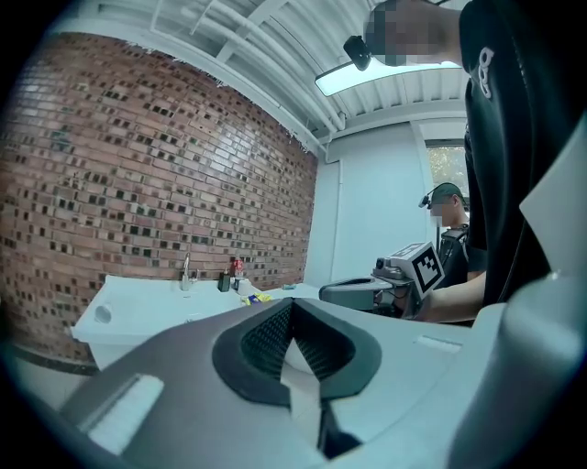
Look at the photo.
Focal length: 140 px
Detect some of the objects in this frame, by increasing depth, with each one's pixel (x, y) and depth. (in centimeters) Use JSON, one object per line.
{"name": "metal faucet", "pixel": [186, 282], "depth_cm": 71.8}
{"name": "dark soap bottle", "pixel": [224, 281], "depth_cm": 89.1}
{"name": "red bottle", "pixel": [238, 264], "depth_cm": 99.5}

